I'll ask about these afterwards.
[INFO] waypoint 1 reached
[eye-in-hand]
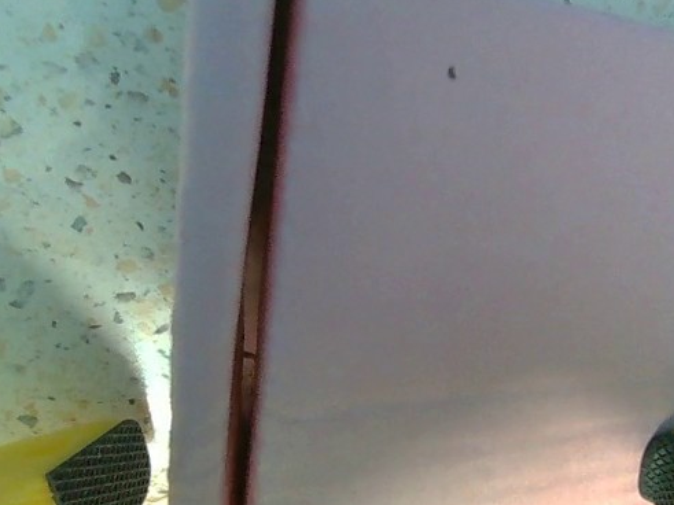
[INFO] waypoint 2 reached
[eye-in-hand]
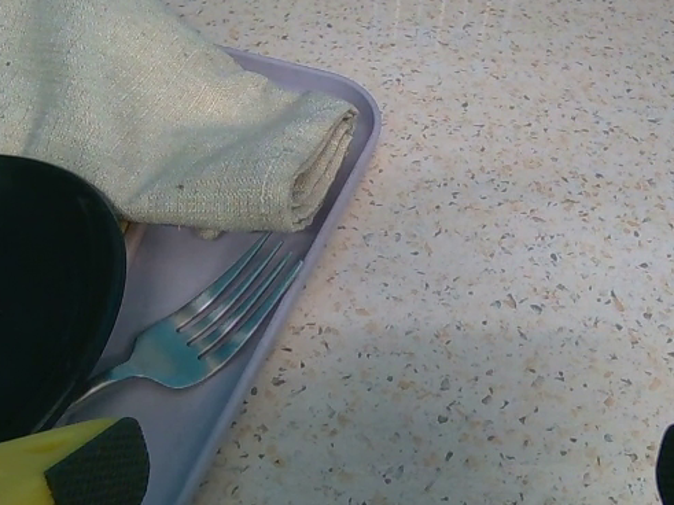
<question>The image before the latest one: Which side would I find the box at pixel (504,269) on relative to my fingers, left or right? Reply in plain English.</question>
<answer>Right, no doubt.</answer>
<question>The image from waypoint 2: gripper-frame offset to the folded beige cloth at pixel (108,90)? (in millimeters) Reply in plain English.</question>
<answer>Move 108 millimetres to the left, 38 millimetres up and 130 millimetres forward.</answer>
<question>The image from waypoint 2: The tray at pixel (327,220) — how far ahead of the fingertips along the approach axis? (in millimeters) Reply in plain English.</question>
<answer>Around 119 millimetres forward.</answer>
